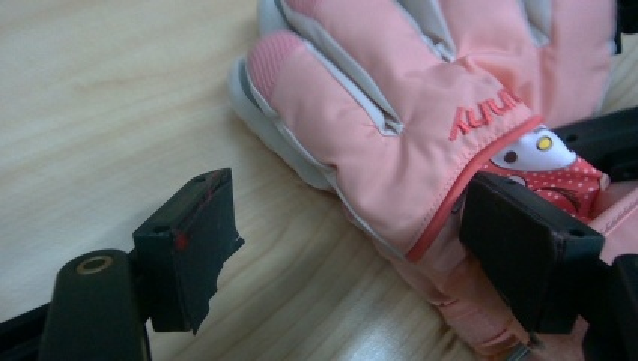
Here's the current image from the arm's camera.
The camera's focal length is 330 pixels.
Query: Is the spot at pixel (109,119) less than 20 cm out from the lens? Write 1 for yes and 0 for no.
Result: 1
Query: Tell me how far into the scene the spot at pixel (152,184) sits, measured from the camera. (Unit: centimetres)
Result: Roughly 12.2 cm from the viewpoint.
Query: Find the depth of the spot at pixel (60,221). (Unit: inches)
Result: 4.3 in or so.
